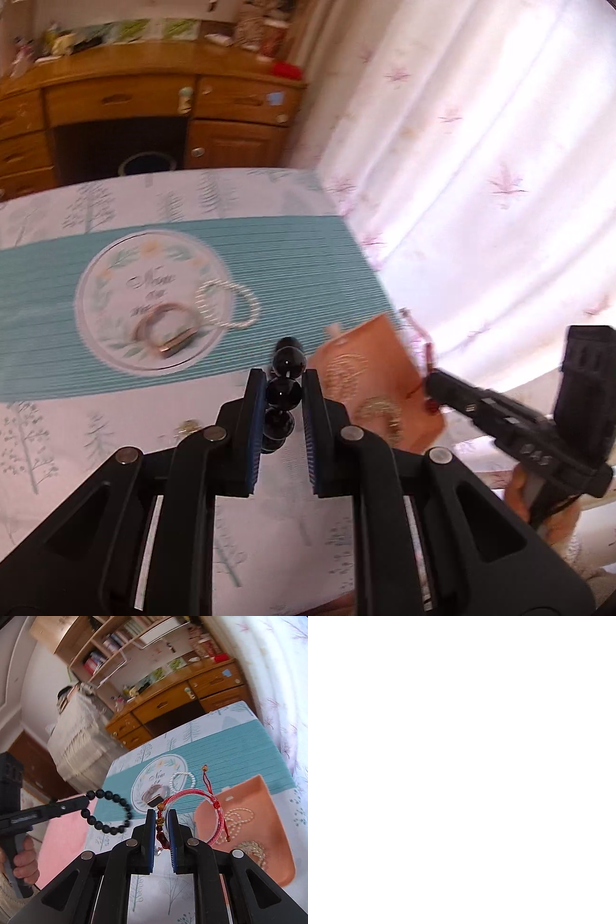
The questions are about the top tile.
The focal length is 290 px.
[INFO] depth to point <205, 257>: 36.5 cm
[INFO] depth to the flowered white curtain at <505, 166>: 31.1 cm
[INFO] depth to the beads at <284, 394>: 10.6 cm
[INFO] depth to point <413, 289>: 53.1 cm
[INFO] depth to point <359, 400>: 34.1 cm
[INFO] depth to point <225, 470>: 6.1 cm
[INFO] front-most of point <318, 249>, point <301, 321>: point <301, 321>
[INFO] point <329, 536> camera distance: 24.9 cm
